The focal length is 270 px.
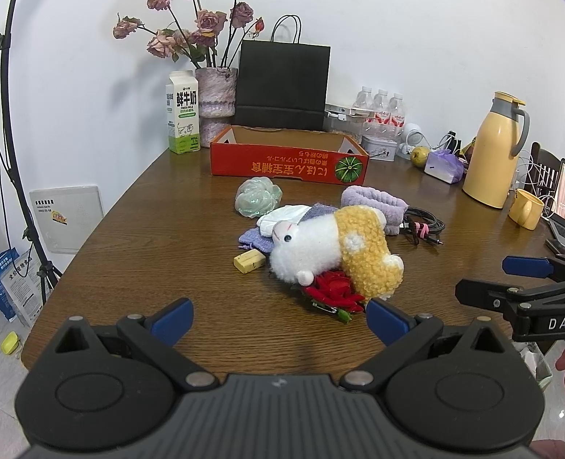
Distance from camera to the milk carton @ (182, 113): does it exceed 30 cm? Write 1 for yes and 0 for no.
1
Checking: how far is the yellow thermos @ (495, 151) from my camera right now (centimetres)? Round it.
52 cm
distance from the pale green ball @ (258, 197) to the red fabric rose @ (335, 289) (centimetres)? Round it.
20 cm
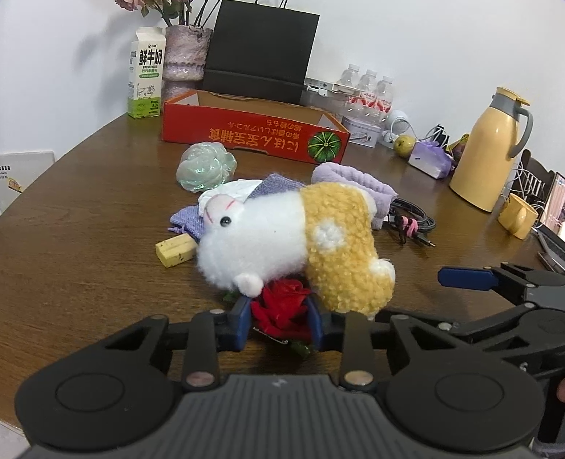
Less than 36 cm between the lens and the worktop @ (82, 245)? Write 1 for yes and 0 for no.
1
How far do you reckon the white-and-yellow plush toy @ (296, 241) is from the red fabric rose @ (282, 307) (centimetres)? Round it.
4 cm
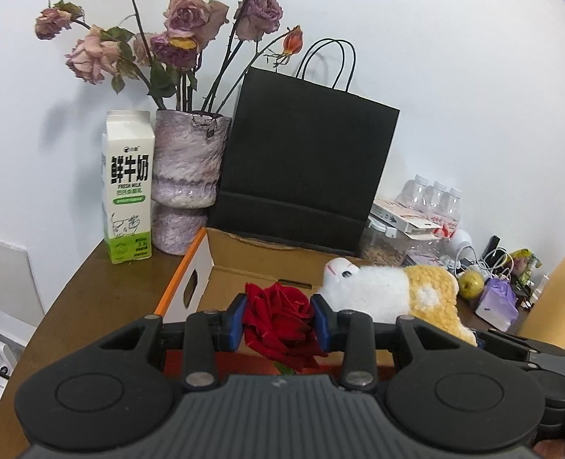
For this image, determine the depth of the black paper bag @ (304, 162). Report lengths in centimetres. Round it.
41 cm
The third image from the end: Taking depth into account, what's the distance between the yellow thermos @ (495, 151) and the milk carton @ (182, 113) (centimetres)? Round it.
83 cm
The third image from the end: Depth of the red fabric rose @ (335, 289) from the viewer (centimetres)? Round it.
24 cm
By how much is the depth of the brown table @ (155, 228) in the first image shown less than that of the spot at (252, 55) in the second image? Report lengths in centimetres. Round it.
20 cm
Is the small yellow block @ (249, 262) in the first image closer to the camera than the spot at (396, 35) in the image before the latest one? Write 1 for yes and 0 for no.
1
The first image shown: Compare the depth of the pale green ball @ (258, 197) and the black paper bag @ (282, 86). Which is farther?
The black paper bag
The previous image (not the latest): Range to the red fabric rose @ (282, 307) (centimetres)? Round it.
14 cm
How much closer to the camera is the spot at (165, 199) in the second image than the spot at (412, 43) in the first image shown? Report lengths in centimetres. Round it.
43 cm
